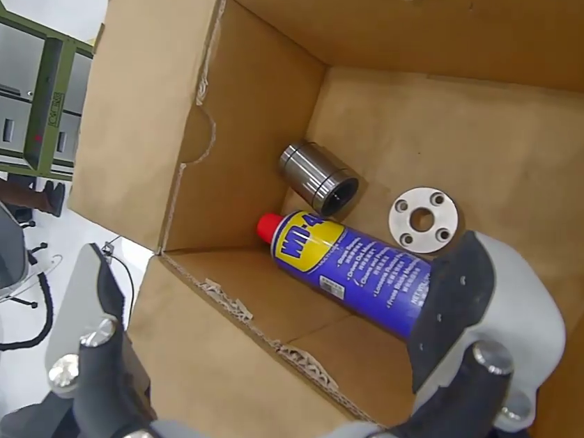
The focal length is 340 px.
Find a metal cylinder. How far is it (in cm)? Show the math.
Pixel: (314, 173)
Endpoints: (288, 146), (346, 204)
Apparent size = sqrt((346 - 288)^2 + (204 - 146)^2) = 82 px
True size ≈ 8.3 cm
Distance = focal length * true size / apparent size = 340 * 8.3 / 82 = 34.4 cm
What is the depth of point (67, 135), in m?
1.748
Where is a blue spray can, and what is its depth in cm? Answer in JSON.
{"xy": [380, 280], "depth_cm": 26.1}
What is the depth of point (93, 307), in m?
0.089
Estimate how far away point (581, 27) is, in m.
0.150
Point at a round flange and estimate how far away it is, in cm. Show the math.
Pixel: (419, 202)
Endpoints: (394, 239), (452, 201)
Apparent size = sqrt((452 - 394)^2 + (239 - 201)^2) = 69 px
True size ≈ 5.7 cm
Distance = focal length * true size / apparent size = 340 * 5.7 / 69 = 28.1 cm
